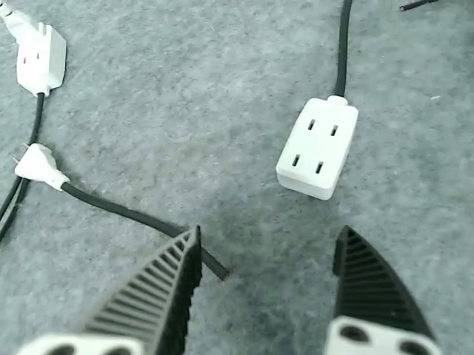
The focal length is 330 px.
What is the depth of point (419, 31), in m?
0.174
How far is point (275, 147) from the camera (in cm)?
17.3
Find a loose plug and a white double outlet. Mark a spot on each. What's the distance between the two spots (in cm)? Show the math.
Loose plug: at (38, 164), depth ≈ 19.2 cm
White double outlet: at (318, 148), depth ≈ 15.1 cm
Offset in the image plane ≈ 15.1 cm
Depth offset = 19.2 - 15.1 = 4.1 cm
Distance = sqrt(offset in the image plane^2 + depth offset^2) = sqrt(15.1^2 + 4.1^2) = 15.6 cm
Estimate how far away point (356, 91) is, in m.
0.172
